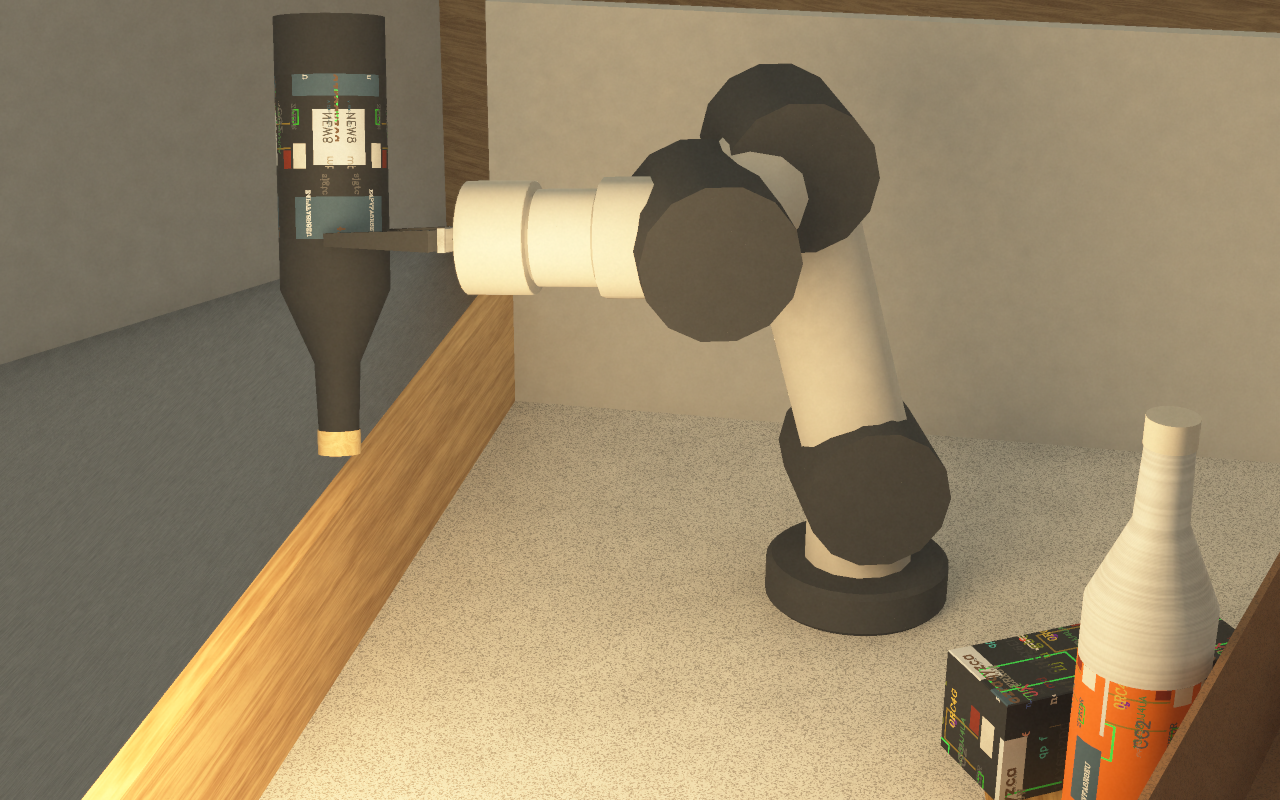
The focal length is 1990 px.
What's the distance to the point at (x=973, y=726) from the camera position?
Somewhere near 129 cm.
How much distance separates the camera from the bottle located at (x=1143, y=626)?
Somewhere near 110 cm.
How long would a straight line from the bottle located at (x=1143, y=626) to the point at (x=742, y=242) be?
I get 35 cm.
Looking at this photo, what's the depth of the point at (x=1072, y=641)?
132 cm, roughly.
What is the depth value of the point at (x=1267, y=668)?
Roughly 125 cm.
Which of these is closer to the viewer: the point at (x=1086, y=633) or the point at (x=1021, y=13)?
The point at (x=1086, y=633) is nearer.
